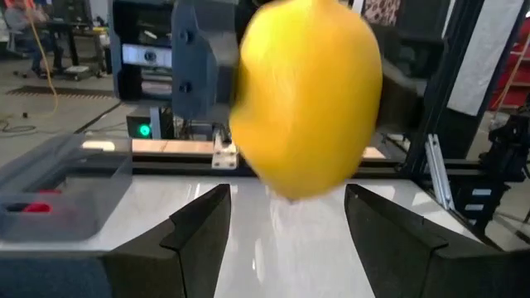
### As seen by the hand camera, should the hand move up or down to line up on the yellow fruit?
up

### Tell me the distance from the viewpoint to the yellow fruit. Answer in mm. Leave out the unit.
76

